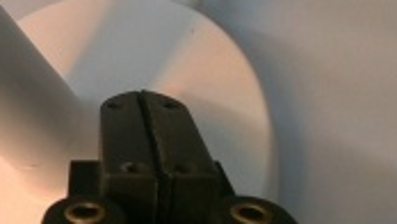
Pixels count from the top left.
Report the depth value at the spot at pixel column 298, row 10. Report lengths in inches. 6.4in.
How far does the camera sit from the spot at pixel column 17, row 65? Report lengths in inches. 3.3in.
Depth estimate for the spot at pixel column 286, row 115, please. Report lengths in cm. 14.9cm.
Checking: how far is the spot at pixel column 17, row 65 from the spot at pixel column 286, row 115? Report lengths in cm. 8.6cm.
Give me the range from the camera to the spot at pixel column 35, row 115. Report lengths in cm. 9.3cm.
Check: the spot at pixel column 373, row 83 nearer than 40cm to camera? Yep.
